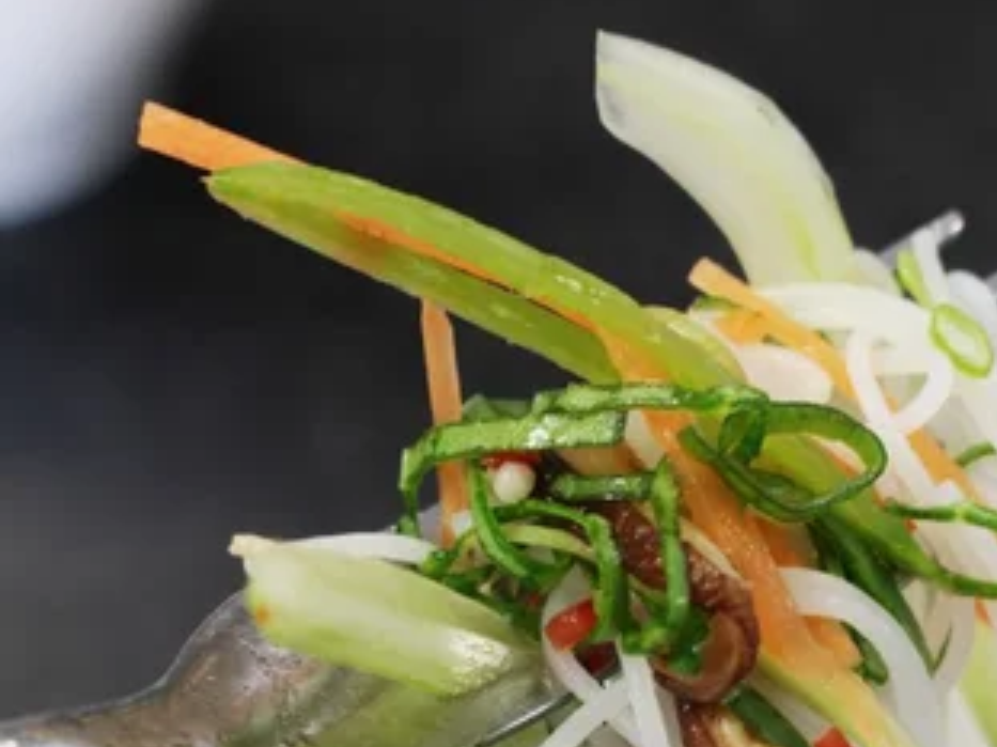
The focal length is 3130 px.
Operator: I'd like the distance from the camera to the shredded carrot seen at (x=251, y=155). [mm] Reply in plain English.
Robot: The camera is 275 millimetres from the shredded carrot seen at (x=251, y=155).
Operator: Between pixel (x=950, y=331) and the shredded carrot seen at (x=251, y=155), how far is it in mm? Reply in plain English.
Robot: Around 66 millimetres.
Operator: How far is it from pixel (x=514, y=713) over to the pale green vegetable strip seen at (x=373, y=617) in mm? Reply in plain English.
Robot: Close to 19 millimetres.
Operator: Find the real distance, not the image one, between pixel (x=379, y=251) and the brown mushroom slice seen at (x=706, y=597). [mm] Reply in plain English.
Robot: Straight line: 42 millimetres.
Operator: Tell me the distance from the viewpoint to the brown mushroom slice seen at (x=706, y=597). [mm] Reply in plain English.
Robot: 267 millimetres from the camera.
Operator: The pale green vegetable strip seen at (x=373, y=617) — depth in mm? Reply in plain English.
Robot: About 268 millimetres from the camera.
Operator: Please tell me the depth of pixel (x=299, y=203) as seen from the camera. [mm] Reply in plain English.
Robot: Depth: 267 millimetres.
